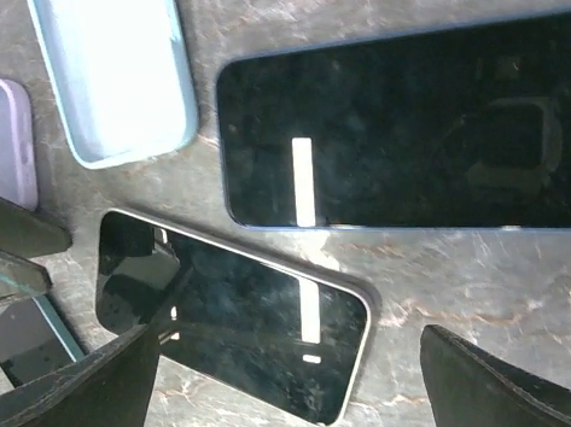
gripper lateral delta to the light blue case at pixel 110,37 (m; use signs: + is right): -0.08
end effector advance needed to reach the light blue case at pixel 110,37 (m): 0.15
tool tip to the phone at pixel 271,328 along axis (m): 0.04
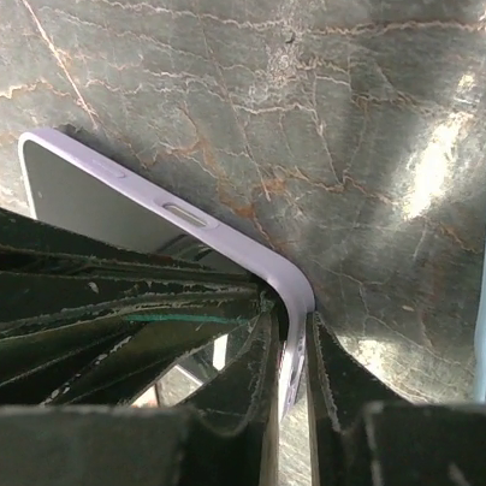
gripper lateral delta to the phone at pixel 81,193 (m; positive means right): -0.09
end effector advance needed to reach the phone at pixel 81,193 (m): 0.07
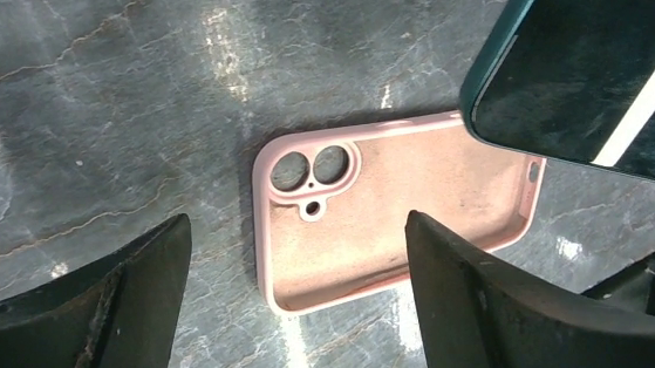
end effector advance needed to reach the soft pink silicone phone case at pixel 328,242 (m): 0.02
